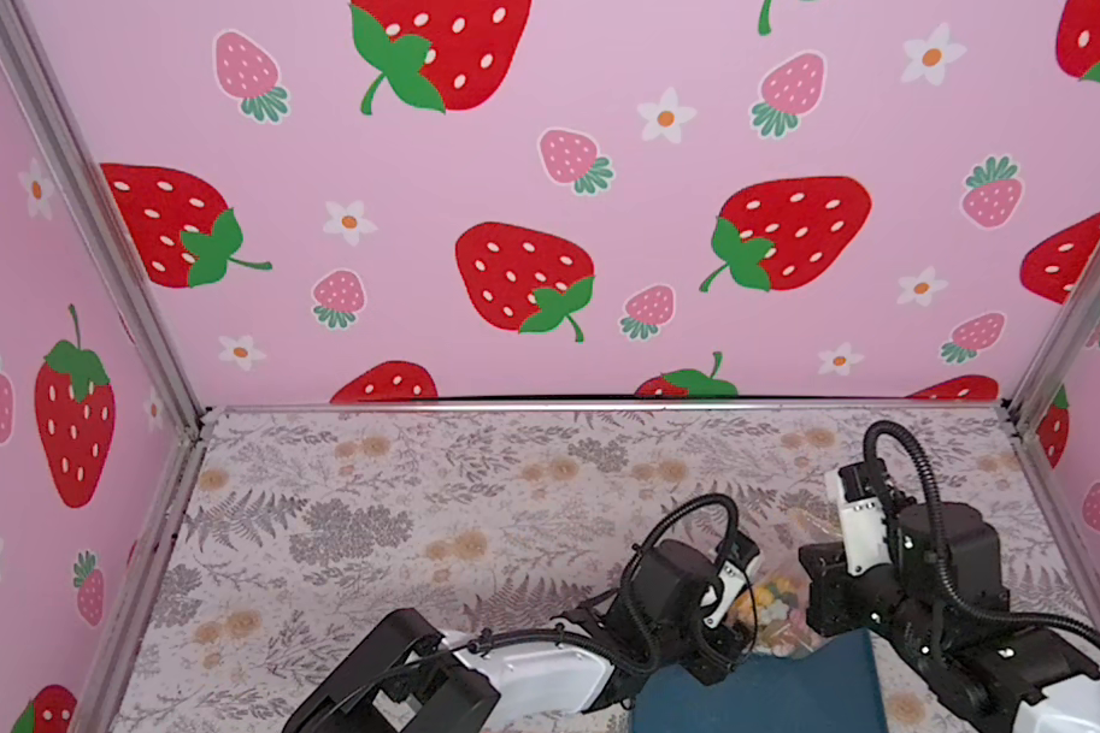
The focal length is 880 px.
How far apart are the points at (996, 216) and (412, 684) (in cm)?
89.8
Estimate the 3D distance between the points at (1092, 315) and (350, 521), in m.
0.98
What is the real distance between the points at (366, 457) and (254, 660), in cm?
32.3
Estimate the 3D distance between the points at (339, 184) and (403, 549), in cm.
44.0
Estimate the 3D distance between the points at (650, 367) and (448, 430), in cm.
29.7
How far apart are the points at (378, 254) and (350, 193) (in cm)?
8.4
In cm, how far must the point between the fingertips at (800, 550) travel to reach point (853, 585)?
11.0
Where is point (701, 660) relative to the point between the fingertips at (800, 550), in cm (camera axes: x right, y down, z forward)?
-9.0, 11.0, 2.8
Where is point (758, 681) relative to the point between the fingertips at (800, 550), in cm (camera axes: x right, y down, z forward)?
-1.2, 15.2, 12.7
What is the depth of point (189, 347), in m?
1.19
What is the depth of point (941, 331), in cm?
119.7
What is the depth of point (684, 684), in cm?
87.8
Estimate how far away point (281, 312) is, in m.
1.16
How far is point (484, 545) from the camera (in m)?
1.10
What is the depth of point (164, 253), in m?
1.07
